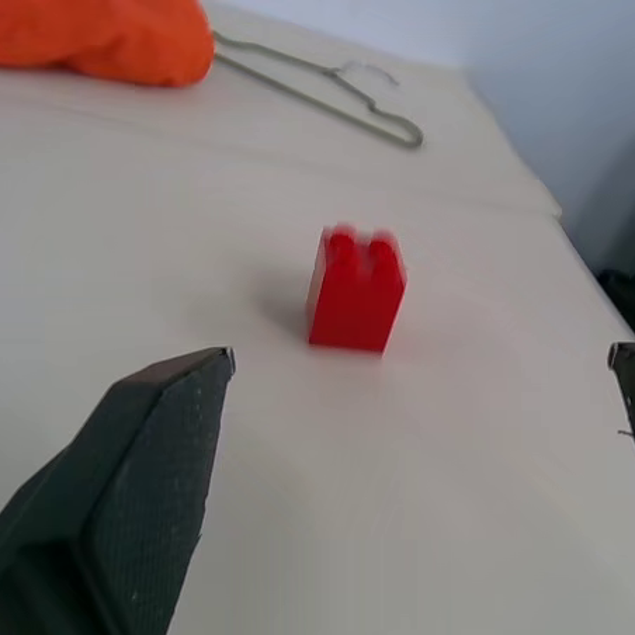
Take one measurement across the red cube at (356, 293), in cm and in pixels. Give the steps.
Physical size ≈ 4.8 cm
Opposite edges: (348, 348), (365, 237)
Size in pixels = √((365 - 348)² + (348 - 237)²) = 112 px
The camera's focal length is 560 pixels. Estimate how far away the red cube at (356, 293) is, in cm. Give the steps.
Distance from the camera = focal length · physical size / size in pixels = 560 · 4.8 / 112 = 24.0 cm
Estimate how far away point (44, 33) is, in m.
0.33
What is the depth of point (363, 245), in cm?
23.8
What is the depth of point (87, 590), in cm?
5.8
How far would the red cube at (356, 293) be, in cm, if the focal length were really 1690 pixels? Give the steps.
Distance from the camera = focal length · physical size / size in pixels = 1690 · 4.8 / 112 = 72.4 cm
